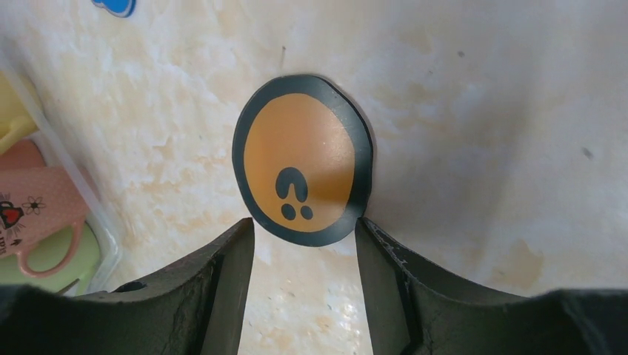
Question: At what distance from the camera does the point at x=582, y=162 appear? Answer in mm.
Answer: About 98 mm.

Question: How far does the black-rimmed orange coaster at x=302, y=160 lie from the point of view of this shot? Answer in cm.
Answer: About 15.6 cm.

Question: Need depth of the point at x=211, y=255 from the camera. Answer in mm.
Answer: About 95 mm.

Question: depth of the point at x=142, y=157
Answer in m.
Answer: About 0.243 m.

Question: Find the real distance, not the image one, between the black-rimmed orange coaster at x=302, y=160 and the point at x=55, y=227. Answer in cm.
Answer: About 26.1 cm.

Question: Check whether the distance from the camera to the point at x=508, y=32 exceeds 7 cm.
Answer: Yes.

